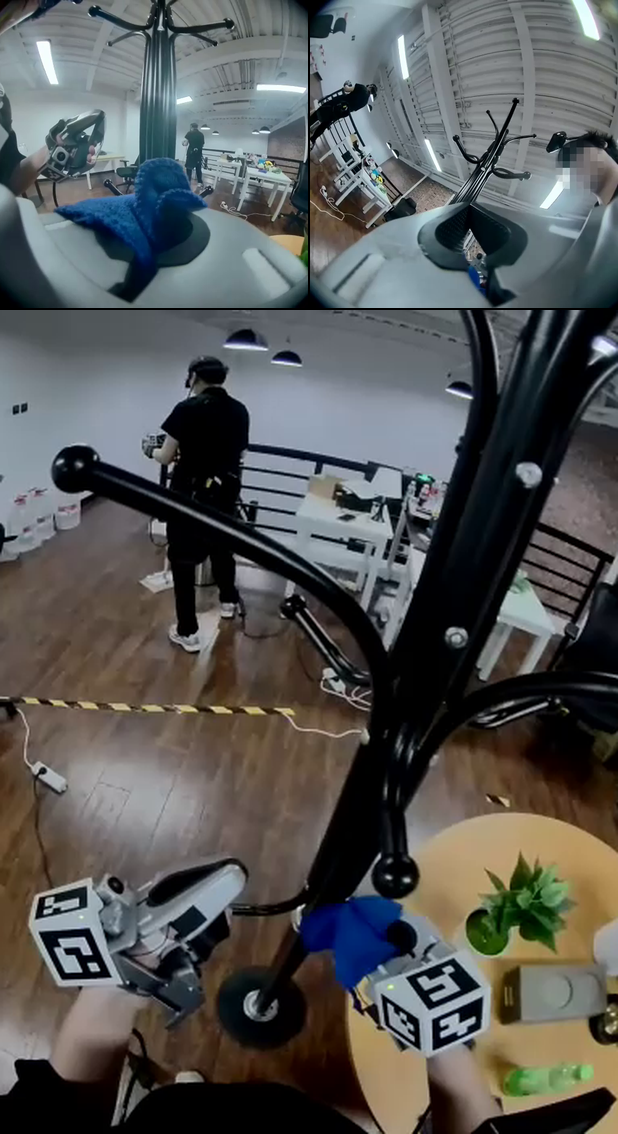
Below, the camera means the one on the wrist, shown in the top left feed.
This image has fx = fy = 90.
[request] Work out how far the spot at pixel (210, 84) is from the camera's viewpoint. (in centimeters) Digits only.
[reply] 211
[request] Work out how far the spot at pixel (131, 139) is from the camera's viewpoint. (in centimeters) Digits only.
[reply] 347
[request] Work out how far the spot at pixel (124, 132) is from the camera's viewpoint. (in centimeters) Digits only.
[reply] 325
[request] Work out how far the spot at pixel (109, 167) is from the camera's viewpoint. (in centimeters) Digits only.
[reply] 309
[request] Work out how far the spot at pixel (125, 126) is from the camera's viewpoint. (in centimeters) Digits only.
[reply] 324
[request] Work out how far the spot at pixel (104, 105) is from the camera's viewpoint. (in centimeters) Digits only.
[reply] 259
